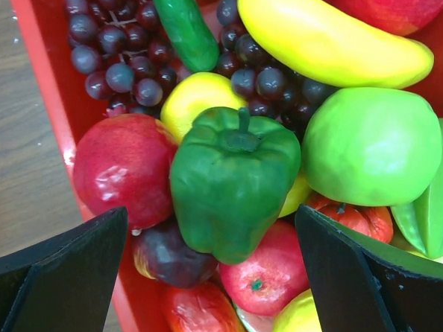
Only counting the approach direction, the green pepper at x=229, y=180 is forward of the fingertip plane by 1.0 centimeters.
